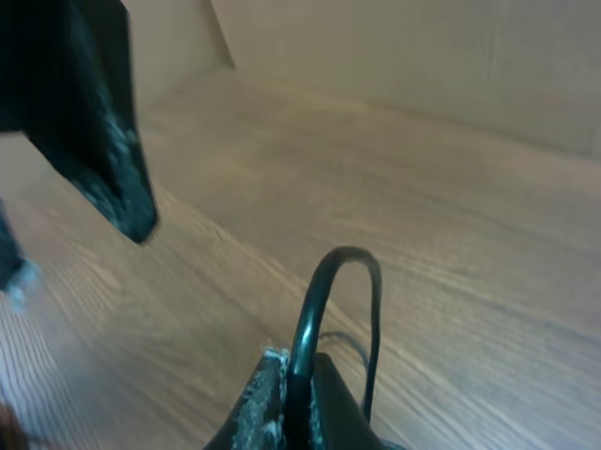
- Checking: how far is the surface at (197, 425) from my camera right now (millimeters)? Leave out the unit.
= 427
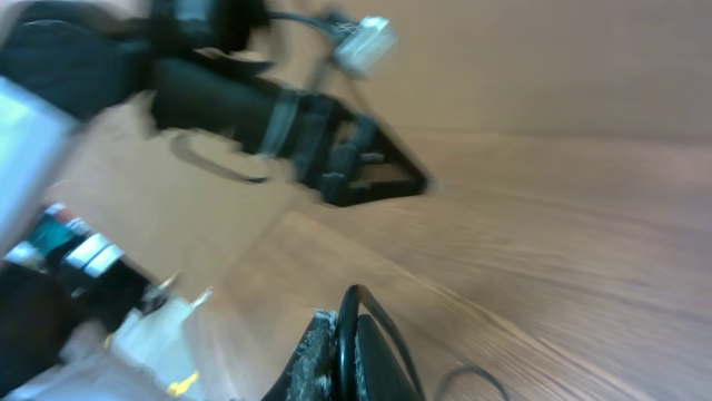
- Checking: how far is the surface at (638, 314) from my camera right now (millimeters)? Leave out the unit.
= 410
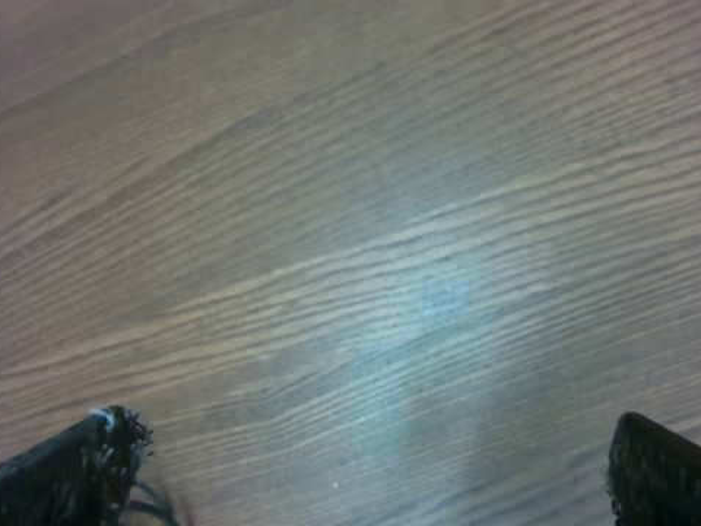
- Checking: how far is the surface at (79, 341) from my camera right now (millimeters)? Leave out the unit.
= 351
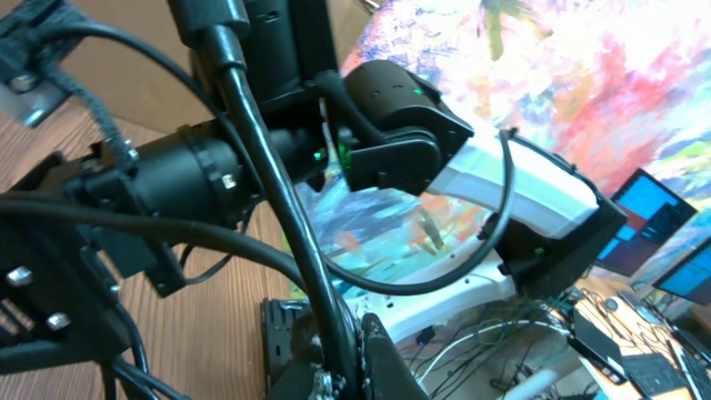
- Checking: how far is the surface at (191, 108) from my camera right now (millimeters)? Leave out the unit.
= 756
